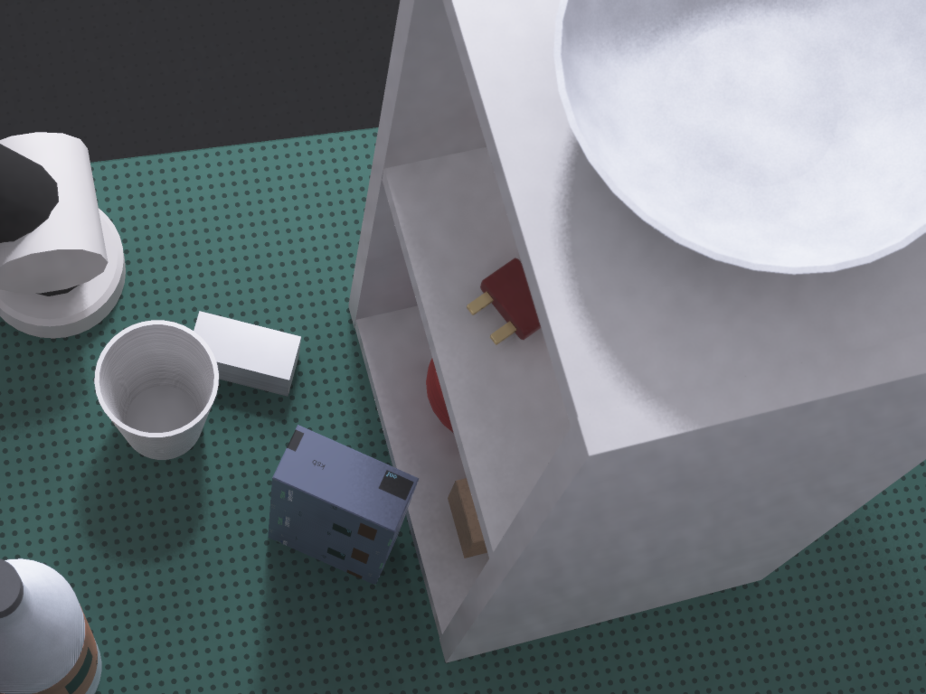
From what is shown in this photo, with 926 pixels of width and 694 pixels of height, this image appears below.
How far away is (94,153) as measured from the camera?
208.1 centimetres

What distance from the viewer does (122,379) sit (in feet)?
4.332

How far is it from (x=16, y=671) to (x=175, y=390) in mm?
312

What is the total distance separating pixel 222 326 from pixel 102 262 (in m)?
0.112

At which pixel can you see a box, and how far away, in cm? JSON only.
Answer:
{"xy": [338, 504], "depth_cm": 118.2}

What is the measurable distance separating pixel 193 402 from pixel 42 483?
12.0 centimetres

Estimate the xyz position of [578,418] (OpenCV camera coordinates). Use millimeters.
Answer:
(48, 30, 796)

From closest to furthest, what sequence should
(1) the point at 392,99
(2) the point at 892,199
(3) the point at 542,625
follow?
(2) the point at 892,199 → (1) the point at 392,99 → (3) the point at 542,625

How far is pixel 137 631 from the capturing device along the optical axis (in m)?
1.318

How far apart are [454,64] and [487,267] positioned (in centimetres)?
14.6

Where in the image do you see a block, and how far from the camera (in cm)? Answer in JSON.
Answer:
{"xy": [250, 352], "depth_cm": 134.5}

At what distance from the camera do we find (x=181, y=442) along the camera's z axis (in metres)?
1.298

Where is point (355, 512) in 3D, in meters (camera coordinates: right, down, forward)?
(-0.066, 0.103, 1.182)

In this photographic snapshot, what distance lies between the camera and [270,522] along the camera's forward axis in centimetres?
130.0

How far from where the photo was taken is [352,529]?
4.007 feet

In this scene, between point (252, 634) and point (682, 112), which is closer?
point (682, 112)

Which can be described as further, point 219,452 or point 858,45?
point 219,452

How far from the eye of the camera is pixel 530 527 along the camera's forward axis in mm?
943

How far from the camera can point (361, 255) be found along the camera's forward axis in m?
1.288
